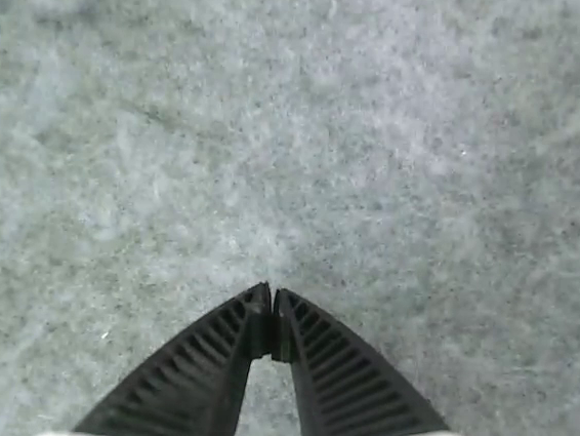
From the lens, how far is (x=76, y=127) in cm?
14.5

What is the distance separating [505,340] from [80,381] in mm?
124

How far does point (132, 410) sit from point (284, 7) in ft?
0.39

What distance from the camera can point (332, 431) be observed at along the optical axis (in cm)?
8.2

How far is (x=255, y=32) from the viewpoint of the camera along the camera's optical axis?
14.5cm

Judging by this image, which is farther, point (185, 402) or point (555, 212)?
point (555, 212)

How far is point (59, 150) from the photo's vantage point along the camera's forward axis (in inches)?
5.69

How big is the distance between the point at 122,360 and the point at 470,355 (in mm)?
101

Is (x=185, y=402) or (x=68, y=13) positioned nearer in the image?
(x=185, y=402)

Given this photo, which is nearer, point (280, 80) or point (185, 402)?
point (185, 402)

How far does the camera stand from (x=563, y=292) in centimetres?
13.1

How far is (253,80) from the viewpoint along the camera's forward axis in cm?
14.4

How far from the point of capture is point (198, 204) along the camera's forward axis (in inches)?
5.52

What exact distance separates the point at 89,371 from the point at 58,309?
0.02m

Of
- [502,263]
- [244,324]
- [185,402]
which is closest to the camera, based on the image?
[185,402]

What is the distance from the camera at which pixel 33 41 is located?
0.15 meters

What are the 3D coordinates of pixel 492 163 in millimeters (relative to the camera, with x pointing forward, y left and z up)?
(136, -60, 16)

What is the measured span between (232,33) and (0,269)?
100mm

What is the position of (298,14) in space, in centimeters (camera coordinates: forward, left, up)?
(14.5, -0.3, 6.3)

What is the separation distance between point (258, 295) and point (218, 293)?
0.060ft

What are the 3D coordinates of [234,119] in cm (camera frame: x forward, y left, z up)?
(14.2, 1.7, 3.0)

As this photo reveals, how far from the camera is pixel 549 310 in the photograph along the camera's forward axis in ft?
0.43

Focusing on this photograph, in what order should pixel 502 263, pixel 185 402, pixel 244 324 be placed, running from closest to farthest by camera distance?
pixel 185 402 < pixel 244 324 < pixel 502 263
